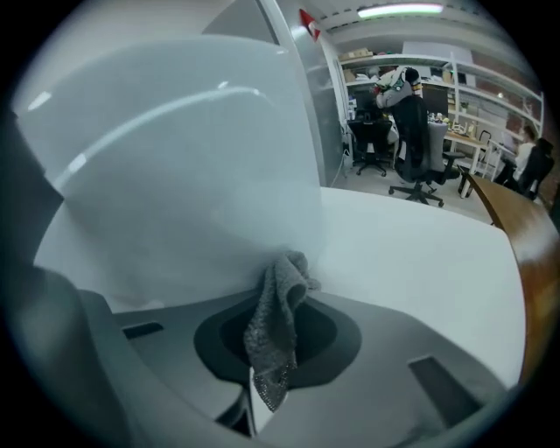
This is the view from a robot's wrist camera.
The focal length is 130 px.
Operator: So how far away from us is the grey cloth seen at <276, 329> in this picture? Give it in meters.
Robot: About 0.078 m.
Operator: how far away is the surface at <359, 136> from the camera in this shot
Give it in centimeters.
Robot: Maybe 137.3 cm.
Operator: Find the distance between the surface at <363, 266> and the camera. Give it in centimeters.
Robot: Depth: 18.2 cm.
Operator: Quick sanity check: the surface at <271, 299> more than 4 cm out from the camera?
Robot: Yes.
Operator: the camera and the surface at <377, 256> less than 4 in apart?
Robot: No.
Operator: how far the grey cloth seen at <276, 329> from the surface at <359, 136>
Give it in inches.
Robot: Best guess: 80.3 in.
